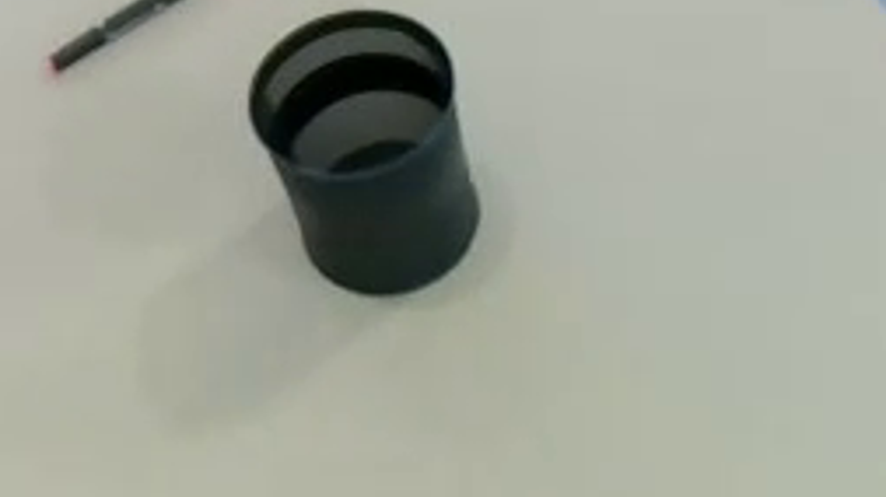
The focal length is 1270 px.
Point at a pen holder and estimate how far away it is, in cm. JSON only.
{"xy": [355, 99], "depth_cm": 53.5}
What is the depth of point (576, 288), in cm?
55.6
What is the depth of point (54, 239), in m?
0.570
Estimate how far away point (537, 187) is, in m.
0.575
